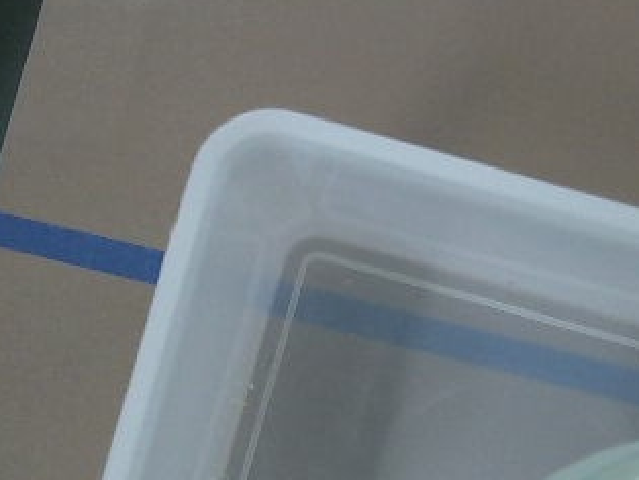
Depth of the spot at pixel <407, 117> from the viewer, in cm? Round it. 27
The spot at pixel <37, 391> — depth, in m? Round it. 0.27
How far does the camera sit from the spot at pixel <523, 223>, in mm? 207
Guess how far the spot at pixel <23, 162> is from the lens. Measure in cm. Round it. 28
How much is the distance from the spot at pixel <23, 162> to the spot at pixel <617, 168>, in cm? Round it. 17
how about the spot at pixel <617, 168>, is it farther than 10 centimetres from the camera Yes.
